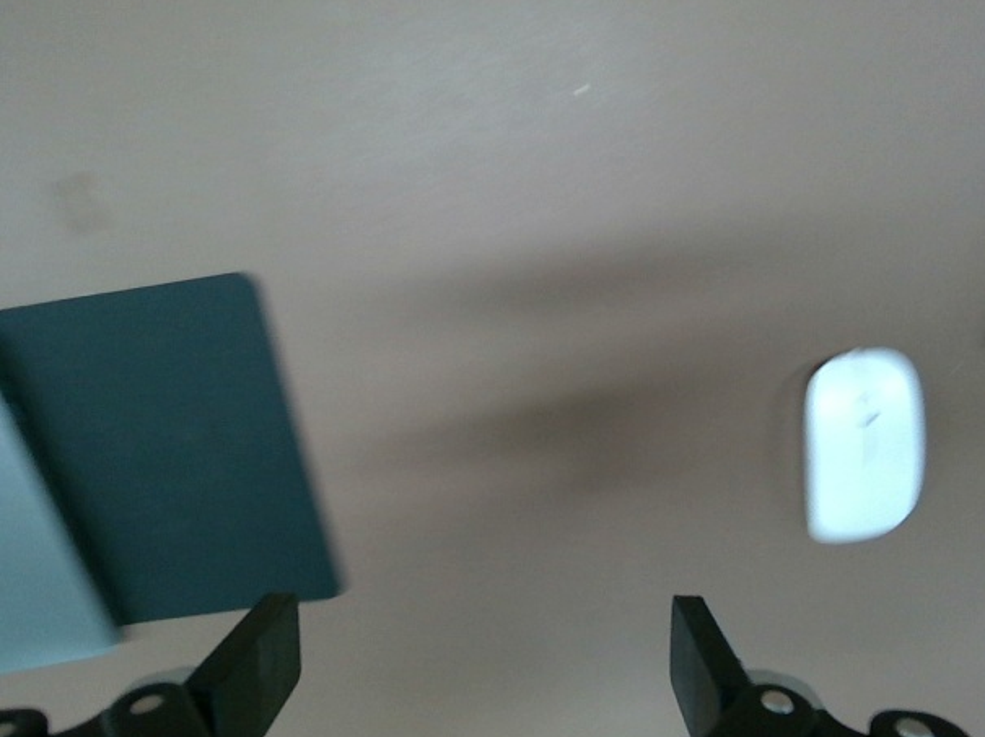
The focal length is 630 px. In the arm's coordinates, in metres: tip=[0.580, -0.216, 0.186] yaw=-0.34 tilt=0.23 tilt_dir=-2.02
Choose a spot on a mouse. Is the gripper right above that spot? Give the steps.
Mouse: at (863, 412)
Where the gripper would land: (515, 372)
Gap right in the picture ≈ 0.190 m
Gap up in the picture ≈ -0.022 m
Picture right, in the arm's axes = (cos(yaw), sin(yaw)) = (cos(-0.34), sin(-0.34)) = (0.943, -0.333)
Picture up, in the arm's axes = (-sin(yaw), cos(yaw)) = (0.333, 0.943)
Move = gap right × picture right + gap up × picture up = 0.190 × (0.943, -0.333) + (-0.022) × (0.333, 0.943) = (0.172, -0.084) m
New position = tip + move = (0.580, -0.216) + (0.172, -0.084) = (0.752, -0.300) m
Length of the move = √(0.172² + (-0.084)²) = 0.191 m
Lined up (within 0.02 m)? 0.191 ≥ 0.02, so no
